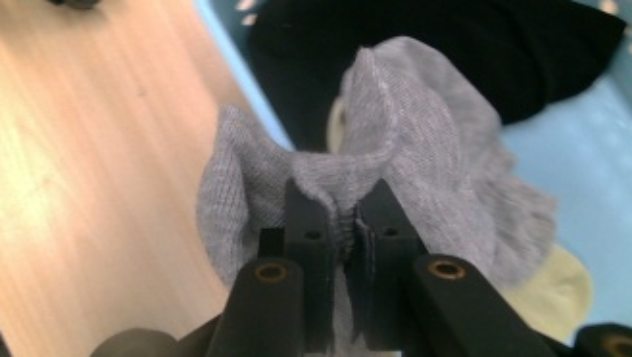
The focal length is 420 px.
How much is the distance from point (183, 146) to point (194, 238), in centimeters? They're about 5.8 centimeters apart.
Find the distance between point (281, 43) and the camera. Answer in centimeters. 22.8 centimeters from the camera.
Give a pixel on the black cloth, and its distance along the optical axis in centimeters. (486, 29), 24.6 centimeters
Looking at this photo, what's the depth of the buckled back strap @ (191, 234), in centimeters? I can't spot any buckled back strap.
